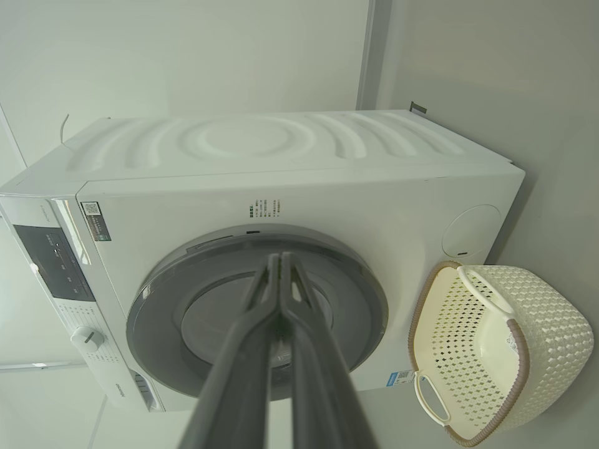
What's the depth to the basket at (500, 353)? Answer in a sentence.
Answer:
Its depth is about 23.9in.
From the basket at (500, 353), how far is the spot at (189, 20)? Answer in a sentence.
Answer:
The distance is about 43.7in.
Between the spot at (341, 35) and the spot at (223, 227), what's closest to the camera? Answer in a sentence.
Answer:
The spot at (223, 227) is closer.
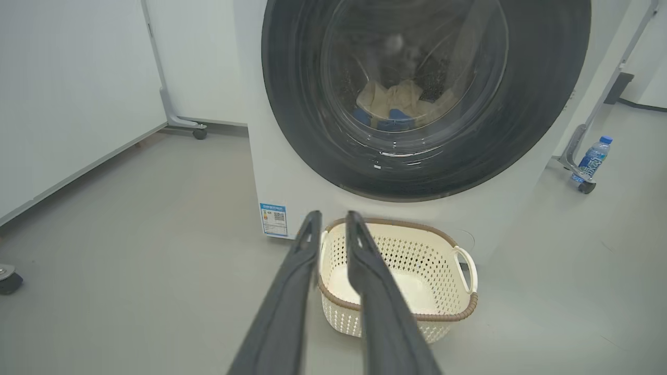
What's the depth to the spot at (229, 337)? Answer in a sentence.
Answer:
Its depth is about 20.0in.
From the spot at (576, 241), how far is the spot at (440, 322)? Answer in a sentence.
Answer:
The distance is about 27.8in.
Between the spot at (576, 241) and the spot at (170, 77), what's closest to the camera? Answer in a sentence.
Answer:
The spot at (576, 241) is closer.
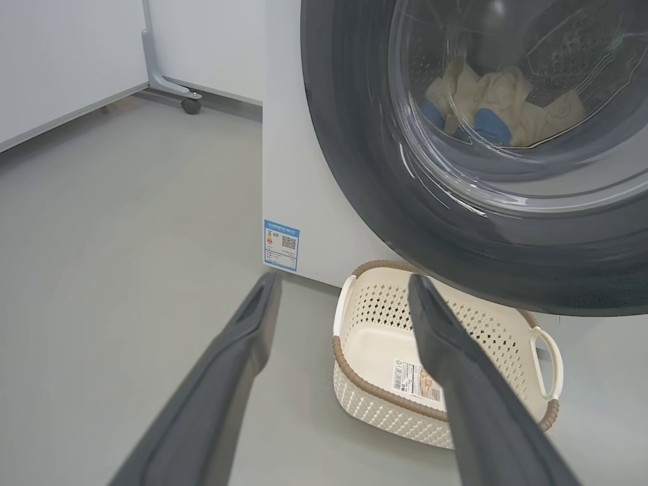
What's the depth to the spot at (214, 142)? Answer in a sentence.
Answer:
Its depth is about 41.8in.
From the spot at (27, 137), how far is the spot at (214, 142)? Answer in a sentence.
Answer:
The distance is about 18.4in.
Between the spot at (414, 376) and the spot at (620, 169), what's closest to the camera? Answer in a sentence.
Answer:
The spot at (620, 169) is closer.
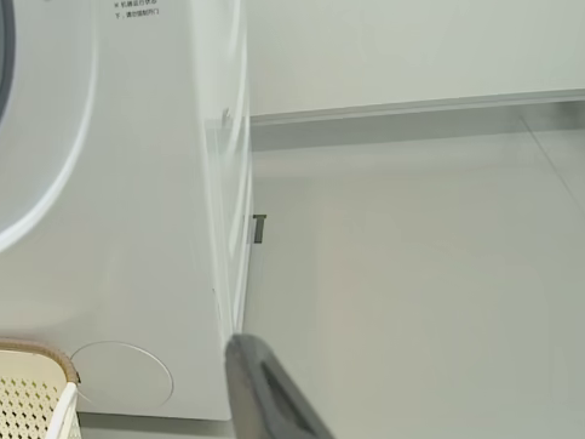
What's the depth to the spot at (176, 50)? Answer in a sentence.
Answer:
Its depth is about 15.6in.
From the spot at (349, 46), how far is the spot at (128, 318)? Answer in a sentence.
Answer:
The distance is about 27.7in.
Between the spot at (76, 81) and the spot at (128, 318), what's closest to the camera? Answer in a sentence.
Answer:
The spot at (76, 81) is closer.
